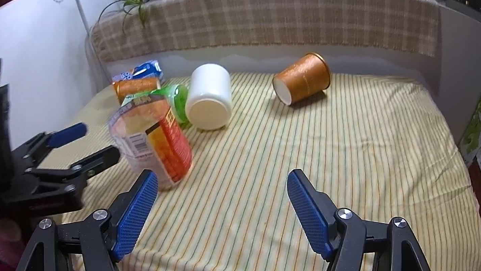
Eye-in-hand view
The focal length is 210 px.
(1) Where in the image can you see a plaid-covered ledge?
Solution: (260, 13)
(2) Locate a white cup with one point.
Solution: (210, 101)
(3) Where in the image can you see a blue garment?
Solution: can't see any blue garment
